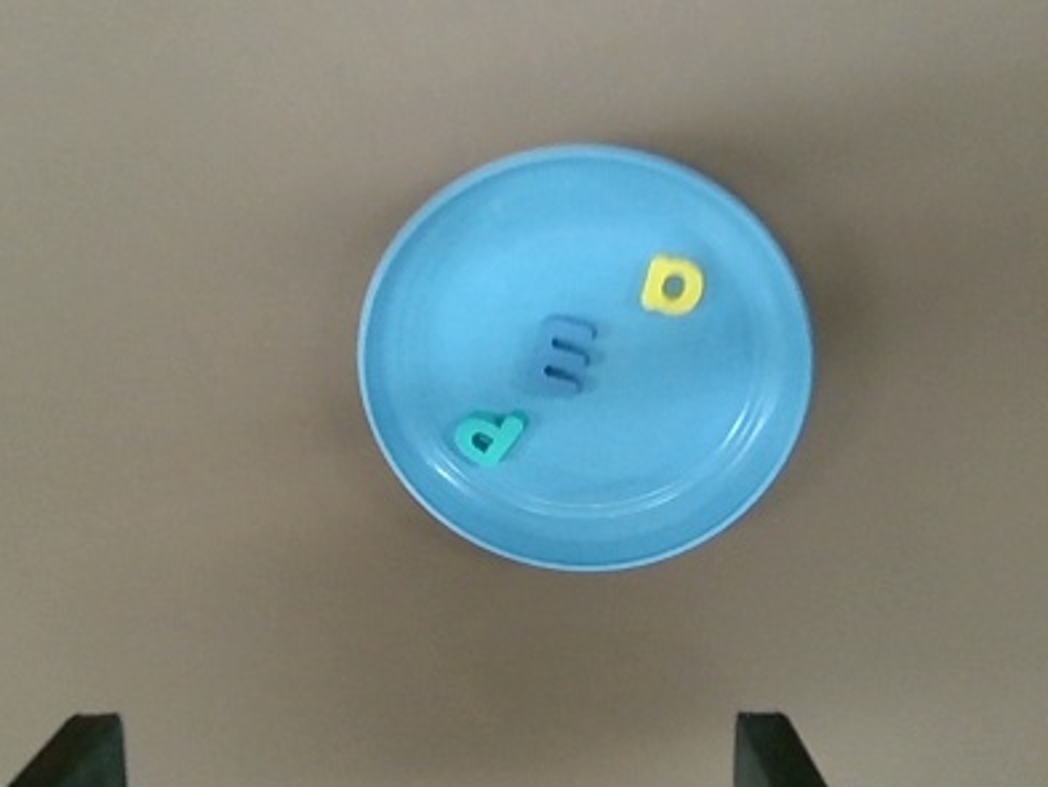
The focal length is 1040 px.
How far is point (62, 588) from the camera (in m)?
0.54
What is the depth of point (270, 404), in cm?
49.6
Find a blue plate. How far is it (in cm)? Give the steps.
Location: (588, 332)
Endpoints: (361, 358), (812, 358)
Apparent size = 812 - 361 = 451 px
Physical size ≈ 19.5 cm
Depth = focal length * physical size / apparent size = 1040 * 19.5 / 451 = 45.0 cm
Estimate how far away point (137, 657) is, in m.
0.55
